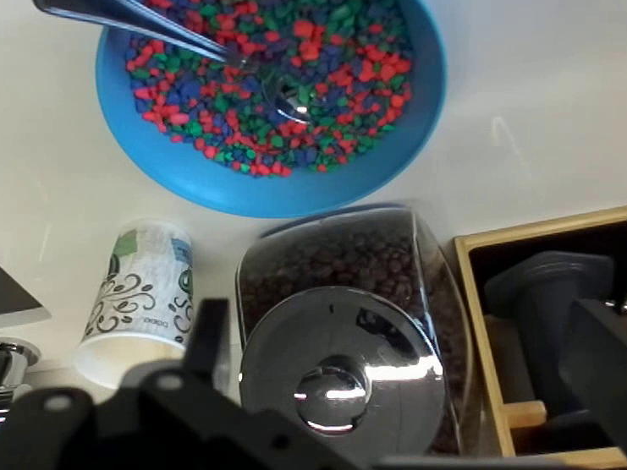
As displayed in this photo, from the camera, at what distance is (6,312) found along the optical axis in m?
0.652

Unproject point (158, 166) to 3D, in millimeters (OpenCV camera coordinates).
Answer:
(-90, -40, 357)

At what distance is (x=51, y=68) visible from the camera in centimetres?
37.3

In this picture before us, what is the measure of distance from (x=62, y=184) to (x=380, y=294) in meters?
0.245

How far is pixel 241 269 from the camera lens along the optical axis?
438mm

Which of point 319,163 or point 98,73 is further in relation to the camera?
point 319,163

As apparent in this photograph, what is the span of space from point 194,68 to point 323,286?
0.148 m

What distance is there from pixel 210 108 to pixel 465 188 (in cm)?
20.4

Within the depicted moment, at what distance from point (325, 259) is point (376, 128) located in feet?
0.320

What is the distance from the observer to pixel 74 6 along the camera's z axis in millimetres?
254

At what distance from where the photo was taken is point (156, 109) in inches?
13.49

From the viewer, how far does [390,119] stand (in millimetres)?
349

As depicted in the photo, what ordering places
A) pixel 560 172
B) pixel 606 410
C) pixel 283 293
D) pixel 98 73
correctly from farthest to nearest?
pixel 560 172
pixel 283 293
pixel 98 73
pixel 606 410

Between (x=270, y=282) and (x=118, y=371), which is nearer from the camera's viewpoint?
(x=270, y=282)

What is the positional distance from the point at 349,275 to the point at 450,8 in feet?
0.544

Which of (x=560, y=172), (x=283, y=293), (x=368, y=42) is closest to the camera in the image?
(x=368, y=42)

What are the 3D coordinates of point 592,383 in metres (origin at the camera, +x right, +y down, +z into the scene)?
(0.065, 0.035, 0.147)

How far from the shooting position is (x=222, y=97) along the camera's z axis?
35.5 centimetres

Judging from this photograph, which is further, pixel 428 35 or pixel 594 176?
pixel 594 176

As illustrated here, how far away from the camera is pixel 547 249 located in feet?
1.653

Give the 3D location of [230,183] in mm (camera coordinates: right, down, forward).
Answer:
(-51, -32, 382)

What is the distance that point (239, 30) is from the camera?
0.321m
